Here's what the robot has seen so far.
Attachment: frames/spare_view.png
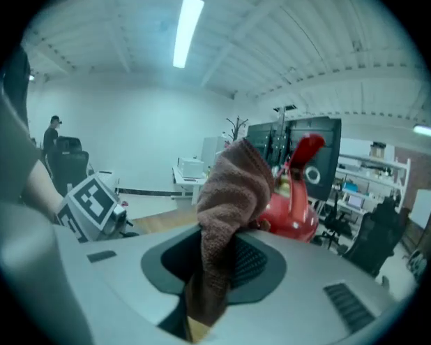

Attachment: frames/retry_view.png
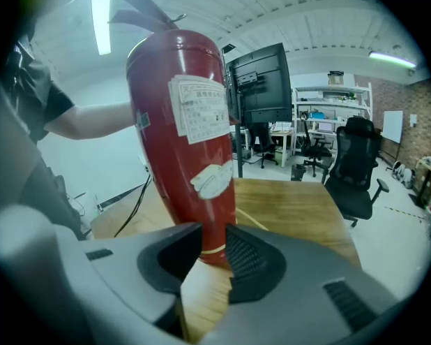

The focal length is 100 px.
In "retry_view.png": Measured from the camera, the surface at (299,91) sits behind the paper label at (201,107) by 192 centimeters.
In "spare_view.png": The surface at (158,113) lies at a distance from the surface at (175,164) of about 117 centimeters.
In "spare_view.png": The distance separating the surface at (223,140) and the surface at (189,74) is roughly 172 centimeters.
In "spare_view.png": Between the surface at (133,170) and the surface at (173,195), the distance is 107 centimeters.
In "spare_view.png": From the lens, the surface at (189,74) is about 176 centimeters away.
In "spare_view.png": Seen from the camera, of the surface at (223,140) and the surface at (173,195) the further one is the surface at (173,195).
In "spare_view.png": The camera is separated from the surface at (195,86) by 201 centimeters.
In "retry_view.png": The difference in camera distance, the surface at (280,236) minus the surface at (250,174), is -198 centimeters.
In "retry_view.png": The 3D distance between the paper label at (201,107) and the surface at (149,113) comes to 5 centimeters.
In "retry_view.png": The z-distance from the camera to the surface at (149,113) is 8 centimeters.
